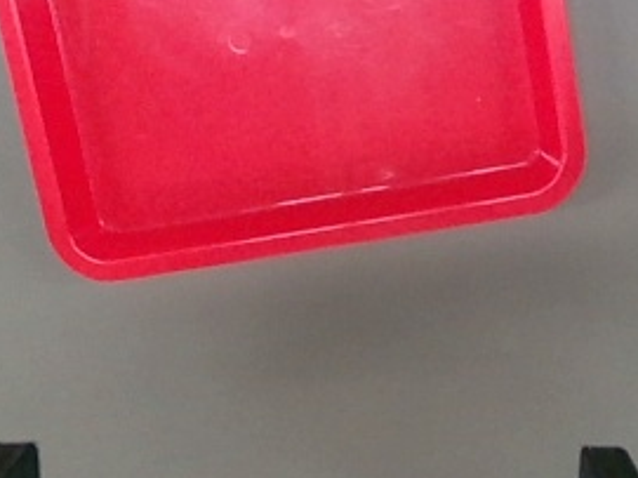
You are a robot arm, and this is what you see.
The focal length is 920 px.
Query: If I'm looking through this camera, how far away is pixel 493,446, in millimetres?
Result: Looks like 626 millimetres.
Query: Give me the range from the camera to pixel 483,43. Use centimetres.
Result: I'd say 54.7 centimetres.
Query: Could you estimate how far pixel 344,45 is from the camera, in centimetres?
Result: Around 55.4 centimetres.
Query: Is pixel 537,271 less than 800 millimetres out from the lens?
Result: Yes
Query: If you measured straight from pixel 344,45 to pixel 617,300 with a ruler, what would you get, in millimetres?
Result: It comes to 241 millimetres.
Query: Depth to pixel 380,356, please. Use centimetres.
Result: 61.4 centimetres or so.
